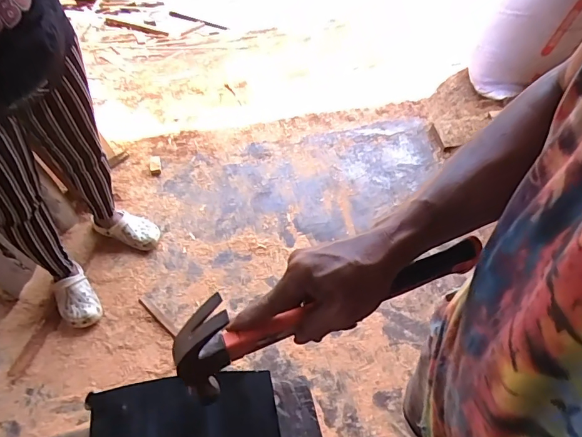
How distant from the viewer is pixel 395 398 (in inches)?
54.50

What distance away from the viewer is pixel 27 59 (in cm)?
83.4

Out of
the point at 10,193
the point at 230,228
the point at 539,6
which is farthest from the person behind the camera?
the point at 539,6

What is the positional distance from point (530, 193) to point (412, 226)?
0.325 feet

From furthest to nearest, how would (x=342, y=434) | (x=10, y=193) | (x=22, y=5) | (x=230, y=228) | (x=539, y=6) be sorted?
1. (x=539, y=6)
2. (x=230, y=228)
3. (x=342, y=434)
4. (x=10, y=193)
5. (x=22, y=5)

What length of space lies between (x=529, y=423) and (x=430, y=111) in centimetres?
222.0

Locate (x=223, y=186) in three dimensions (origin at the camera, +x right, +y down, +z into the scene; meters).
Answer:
(-0.305, -0.143, 1.942)

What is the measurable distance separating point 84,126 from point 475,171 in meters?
1.099

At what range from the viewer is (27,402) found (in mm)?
1337

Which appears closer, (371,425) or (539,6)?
(371,425)

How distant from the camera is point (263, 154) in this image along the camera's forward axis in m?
2.048

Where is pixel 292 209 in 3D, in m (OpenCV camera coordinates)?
(0.006, -0.039, 1.856)

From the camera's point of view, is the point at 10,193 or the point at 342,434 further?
the point at 342,434

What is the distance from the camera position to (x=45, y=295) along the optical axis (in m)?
1.562

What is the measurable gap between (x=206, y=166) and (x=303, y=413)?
1.611 metres

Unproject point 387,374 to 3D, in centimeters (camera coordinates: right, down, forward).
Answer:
(32.4, 52.1, 143.1)

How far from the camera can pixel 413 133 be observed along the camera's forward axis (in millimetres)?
2173

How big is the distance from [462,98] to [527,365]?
7.932 ft

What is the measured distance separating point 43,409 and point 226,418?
1.193 meters

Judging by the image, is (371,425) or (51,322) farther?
(51,322)

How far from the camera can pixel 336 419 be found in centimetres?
134.1

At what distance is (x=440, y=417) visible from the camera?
1.543 ft

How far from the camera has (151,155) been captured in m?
2.029
